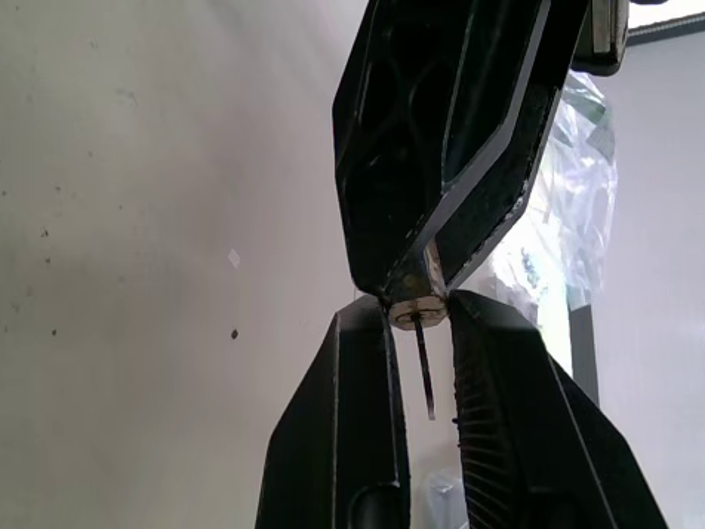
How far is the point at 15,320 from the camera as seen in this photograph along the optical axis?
0.377ft

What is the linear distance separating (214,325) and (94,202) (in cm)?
5.7

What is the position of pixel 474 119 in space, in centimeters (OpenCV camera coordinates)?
(1.7, -2.0, 8.1)

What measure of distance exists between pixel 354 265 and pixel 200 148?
12.0 centimetres

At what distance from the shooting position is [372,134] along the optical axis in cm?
8.1

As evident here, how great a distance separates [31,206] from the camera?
0.403 ft

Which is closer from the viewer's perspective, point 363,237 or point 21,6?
point 363,237

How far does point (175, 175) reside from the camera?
175mm

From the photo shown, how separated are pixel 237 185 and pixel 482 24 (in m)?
0.140

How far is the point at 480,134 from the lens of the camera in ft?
0.265

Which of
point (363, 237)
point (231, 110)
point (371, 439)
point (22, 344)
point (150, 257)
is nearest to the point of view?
point (371, 439)

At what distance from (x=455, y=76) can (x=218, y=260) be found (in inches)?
5.00

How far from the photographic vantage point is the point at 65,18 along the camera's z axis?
139mm

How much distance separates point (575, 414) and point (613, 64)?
0.106 metres

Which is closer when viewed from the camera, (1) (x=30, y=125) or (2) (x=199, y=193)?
(1) (x=30, y=125)

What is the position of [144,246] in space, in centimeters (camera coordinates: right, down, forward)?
(-5.7, -0.5, 15.7)

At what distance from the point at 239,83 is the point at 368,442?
0.596ft

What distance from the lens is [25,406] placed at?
11.4cm

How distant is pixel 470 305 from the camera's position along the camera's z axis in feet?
0.278

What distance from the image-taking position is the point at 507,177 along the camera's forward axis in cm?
10.9

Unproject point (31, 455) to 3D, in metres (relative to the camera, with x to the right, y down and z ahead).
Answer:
(-0.065, 0.039, 0.114)

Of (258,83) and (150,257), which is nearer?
(150,257)

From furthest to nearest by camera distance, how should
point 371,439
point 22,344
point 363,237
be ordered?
point 22,344, point 363,237, point 371,439
